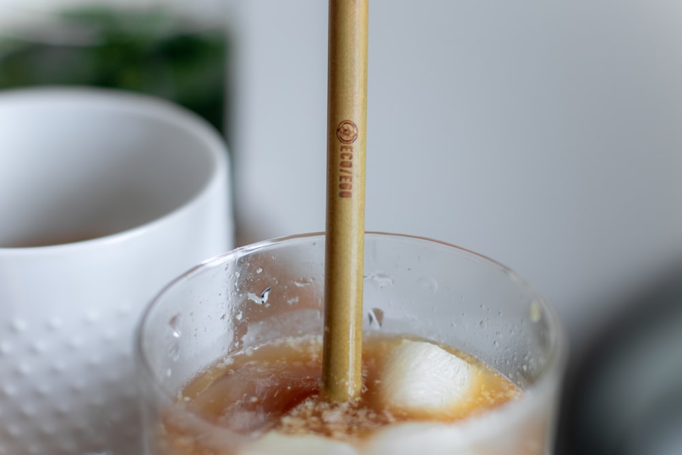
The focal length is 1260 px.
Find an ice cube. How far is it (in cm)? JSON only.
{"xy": [425, 380], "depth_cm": 25.6}
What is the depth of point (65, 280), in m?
0.280
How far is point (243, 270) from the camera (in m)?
0.270
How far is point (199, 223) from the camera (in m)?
0.301
